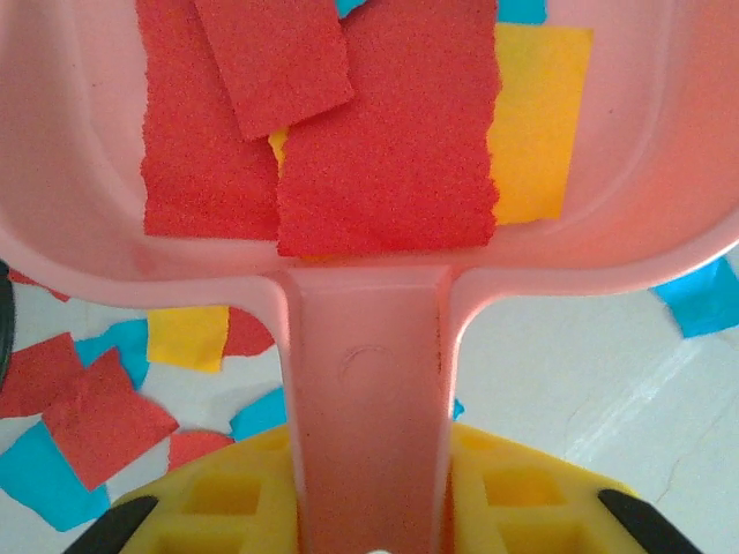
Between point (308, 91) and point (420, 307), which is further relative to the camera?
point (308, 91)

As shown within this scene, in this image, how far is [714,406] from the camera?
0.264 m

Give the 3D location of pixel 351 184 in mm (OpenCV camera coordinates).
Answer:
(-4, -19, 95)

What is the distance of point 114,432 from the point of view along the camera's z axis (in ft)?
0.903

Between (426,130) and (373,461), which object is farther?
(426,130)

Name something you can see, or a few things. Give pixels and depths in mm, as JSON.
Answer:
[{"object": "pink dustpan", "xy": [69, 173], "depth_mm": 89}]

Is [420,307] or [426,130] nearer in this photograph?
[420,307]

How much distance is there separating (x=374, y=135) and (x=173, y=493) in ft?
0.242

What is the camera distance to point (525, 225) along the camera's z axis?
97 mm

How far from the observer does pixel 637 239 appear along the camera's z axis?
0.075m

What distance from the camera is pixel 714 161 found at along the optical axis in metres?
0.076

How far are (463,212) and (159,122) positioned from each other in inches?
2.60

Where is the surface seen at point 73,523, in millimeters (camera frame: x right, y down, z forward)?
(-180, 150, 272)

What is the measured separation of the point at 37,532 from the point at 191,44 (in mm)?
318

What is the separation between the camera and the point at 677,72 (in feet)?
0.282

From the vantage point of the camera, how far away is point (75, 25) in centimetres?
9.2

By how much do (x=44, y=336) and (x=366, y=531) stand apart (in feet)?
0.975

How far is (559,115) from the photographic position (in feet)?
0.307
